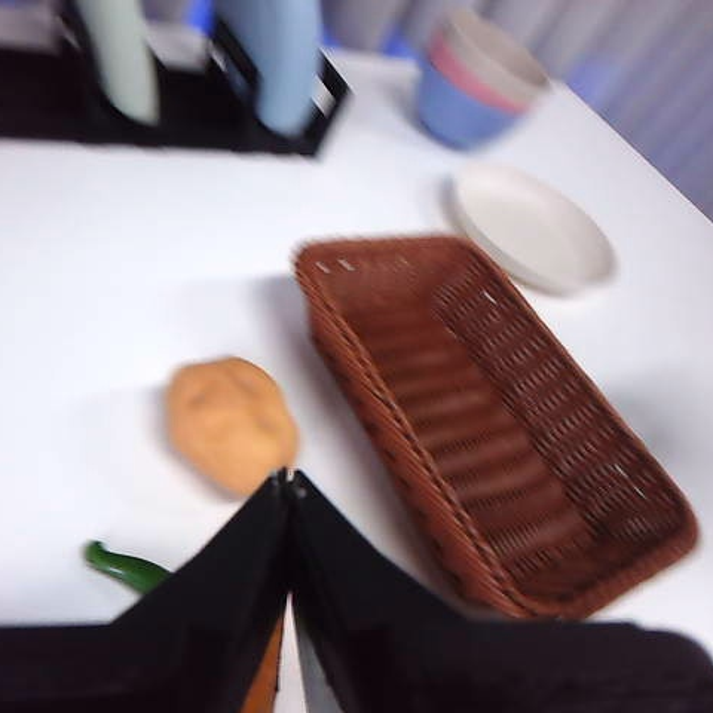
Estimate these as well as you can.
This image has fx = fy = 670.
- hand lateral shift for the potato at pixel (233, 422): Left by 2.9 centimeters
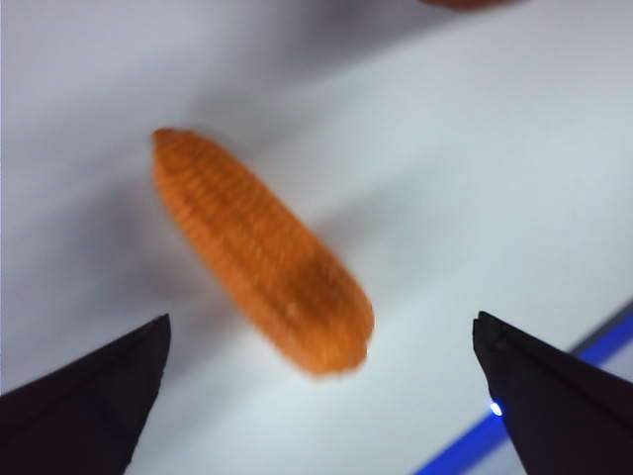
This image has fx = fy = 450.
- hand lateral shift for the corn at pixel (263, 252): Left by 2.5 centimeters
